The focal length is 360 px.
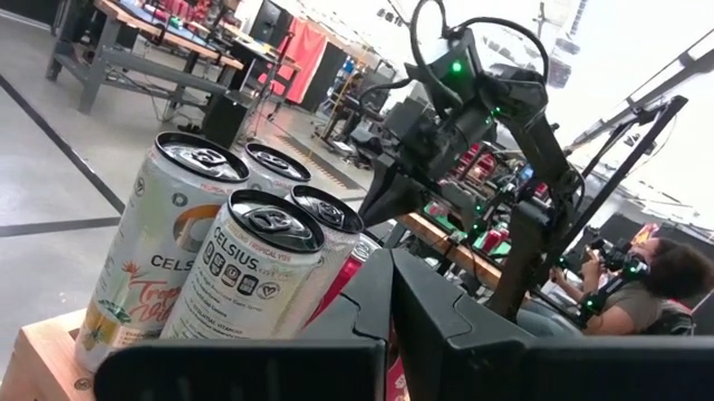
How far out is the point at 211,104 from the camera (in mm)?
3394

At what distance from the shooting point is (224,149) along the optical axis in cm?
22.6

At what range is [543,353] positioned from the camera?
0.114ft

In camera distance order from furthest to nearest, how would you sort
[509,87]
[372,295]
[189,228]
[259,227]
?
[509,87]
[189,228]
[259,227]
[372,295]

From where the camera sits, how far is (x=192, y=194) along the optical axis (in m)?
0.18

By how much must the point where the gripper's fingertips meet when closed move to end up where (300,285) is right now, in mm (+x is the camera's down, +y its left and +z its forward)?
(22, 39, 71)

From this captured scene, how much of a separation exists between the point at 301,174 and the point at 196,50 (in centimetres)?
341.2

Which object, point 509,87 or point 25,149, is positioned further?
point 25,149

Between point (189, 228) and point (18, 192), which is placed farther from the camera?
point (18, 192)

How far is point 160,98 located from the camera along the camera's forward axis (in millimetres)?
3716

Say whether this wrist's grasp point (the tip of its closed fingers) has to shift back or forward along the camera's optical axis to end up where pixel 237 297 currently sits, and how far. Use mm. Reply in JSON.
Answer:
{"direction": "forward", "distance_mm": 58}

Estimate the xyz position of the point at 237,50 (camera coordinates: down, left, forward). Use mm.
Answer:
(-1607, 1283, 3776)

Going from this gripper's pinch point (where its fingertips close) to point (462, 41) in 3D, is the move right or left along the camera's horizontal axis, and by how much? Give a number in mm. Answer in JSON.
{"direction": "right", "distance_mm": 101}

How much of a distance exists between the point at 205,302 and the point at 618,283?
75.61 inches

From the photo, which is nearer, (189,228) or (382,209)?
(189,228)

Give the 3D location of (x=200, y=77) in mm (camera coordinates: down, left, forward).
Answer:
(-1191, 1500, 3390)

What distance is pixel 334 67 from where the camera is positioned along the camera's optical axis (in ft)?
18.11

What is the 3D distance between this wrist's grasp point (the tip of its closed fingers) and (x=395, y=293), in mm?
24

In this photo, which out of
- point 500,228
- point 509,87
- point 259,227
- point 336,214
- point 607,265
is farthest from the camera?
point 500,228

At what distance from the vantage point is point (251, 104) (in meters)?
3.47

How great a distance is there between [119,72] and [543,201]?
3.51m

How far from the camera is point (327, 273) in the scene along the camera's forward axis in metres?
0.23

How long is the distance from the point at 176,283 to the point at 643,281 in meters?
1.94

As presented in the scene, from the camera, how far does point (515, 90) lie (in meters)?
0.41

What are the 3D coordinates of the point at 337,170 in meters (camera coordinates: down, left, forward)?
(-0.440, 0.295, 4.913)

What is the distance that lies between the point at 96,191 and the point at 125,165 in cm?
44.7

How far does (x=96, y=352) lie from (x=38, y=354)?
3.8 cm
